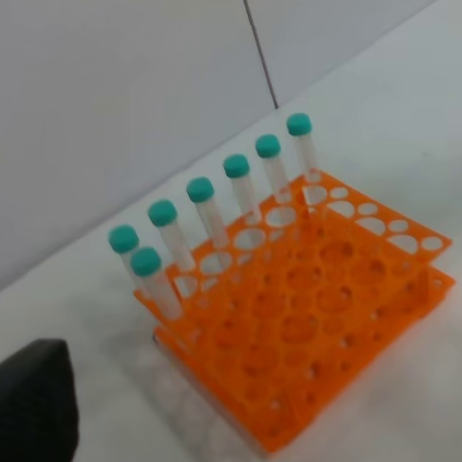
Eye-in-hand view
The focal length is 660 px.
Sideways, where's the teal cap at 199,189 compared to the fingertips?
Left 8.1cm
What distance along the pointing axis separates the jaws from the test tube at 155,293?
25.1cm
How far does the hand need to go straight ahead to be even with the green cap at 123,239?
29.7cm
